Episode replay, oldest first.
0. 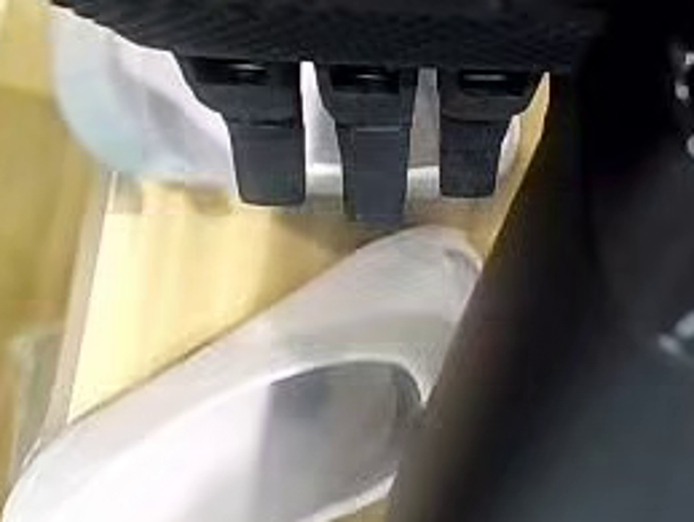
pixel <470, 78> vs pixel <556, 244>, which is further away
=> pixel <470, 78>
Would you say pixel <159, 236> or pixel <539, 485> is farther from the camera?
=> pixel <159, 236>
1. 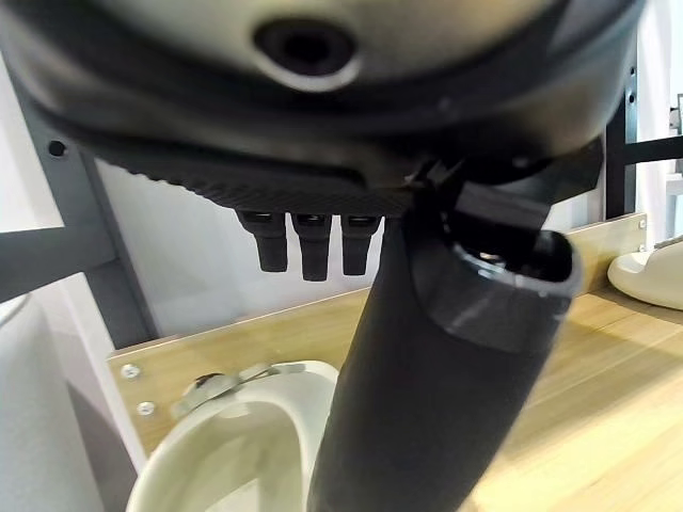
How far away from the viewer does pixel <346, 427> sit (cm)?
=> 8.0
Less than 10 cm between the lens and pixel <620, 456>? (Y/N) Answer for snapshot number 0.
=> Y
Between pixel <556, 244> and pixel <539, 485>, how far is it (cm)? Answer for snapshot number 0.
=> 2.0
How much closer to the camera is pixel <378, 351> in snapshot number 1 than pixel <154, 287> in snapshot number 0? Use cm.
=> 23.7
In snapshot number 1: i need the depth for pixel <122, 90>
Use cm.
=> 4.6
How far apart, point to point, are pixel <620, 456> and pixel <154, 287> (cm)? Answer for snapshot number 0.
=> 25.9
